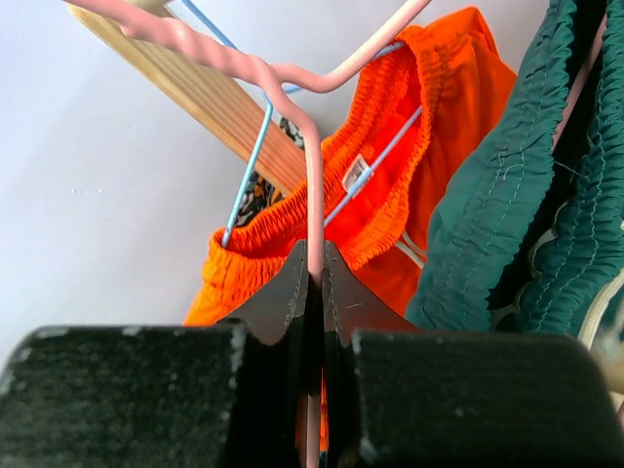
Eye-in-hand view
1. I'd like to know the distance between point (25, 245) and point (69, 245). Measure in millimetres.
about 66 mm
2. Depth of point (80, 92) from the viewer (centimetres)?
about 67.2 cm
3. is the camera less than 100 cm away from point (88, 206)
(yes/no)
yes
